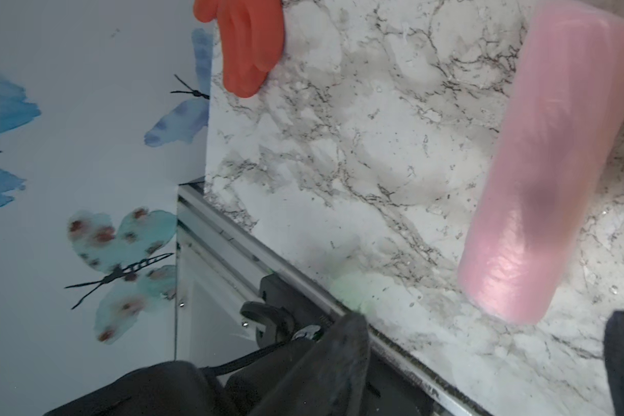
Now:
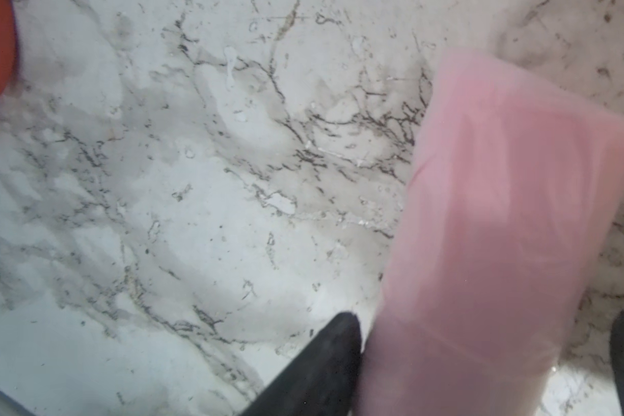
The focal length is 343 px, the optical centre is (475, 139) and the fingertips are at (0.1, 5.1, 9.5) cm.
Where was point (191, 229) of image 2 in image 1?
[378, 136]
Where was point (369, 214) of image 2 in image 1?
[486, 118]
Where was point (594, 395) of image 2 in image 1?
out of view
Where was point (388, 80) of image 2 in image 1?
[500, 32]
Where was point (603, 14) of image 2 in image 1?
out of view
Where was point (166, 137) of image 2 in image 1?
[366, 80]
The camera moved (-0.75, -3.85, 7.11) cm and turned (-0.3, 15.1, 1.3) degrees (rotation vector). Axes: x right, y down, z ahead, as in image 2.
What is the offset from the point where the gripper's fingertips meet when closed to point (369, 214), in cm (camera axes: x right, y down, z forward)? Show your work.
Match in image 1: (486, 118)
Lens distortion: small, but non-square pixels can throw off triangulation
Estimated depth ≈ 12.9 cm
Right of the camera ≈ -4.0 cm
Down from the camera ≈ 2.6 cm
Offset = (right, down, depth) - fingertips = (-4.0, 2.6, 12.9) - (0.1, 5.1, 9.5) = (-4.1, -2.5, 3.4) cm
Between the fingers? no
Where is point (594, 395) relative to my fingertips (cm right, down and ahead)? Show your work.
Match in image 1: out of view, so can't triangulate
Estimated depth ≈ 11.1 cm
Right of the camera ≈ 3.8 cm
Down from the camera ≈ 7.8 cm
Offset = (right, down, depth) - fingertips = (3.8, 7.8, 11.1) - (0.1, 5.1, 9.5) = (3.7, 2.7, 1.6) cm
Between the fingers? no
